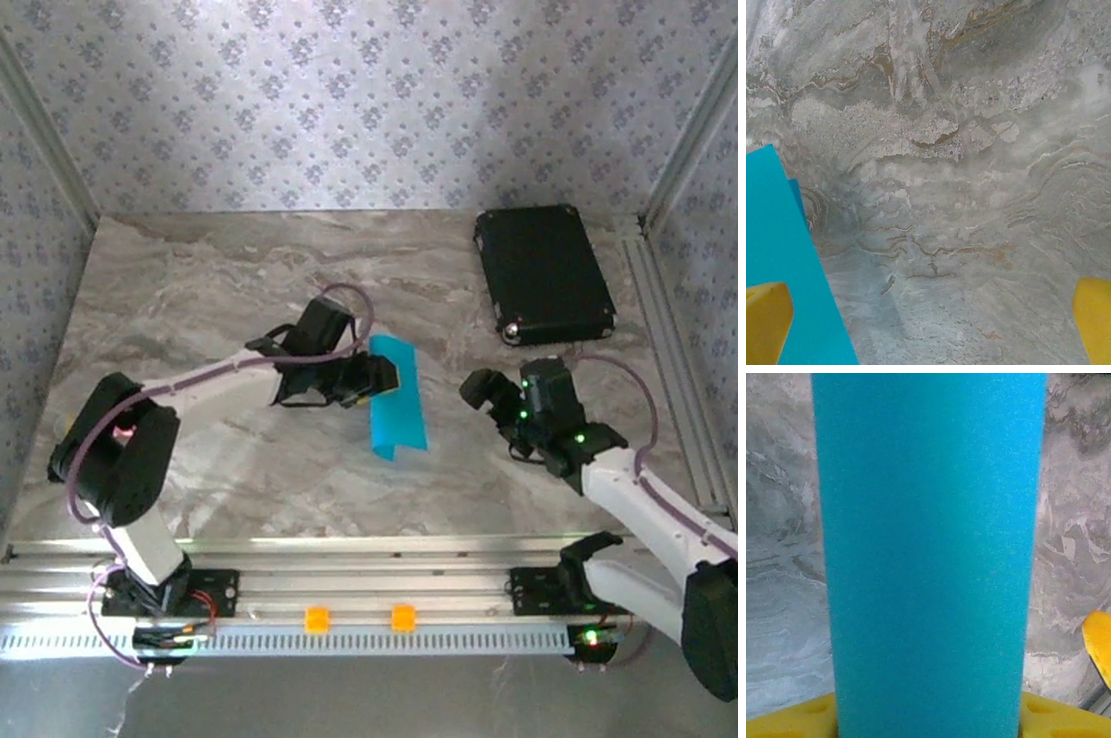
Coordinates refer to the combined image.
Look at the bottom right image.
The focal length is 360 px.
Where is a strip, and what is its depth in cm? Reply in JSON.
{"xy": [931, 566], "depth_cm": 5.4}
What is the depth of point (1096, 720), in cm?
7.2
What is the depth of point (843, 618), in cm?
6.1
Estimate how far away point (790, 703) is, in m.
0.16
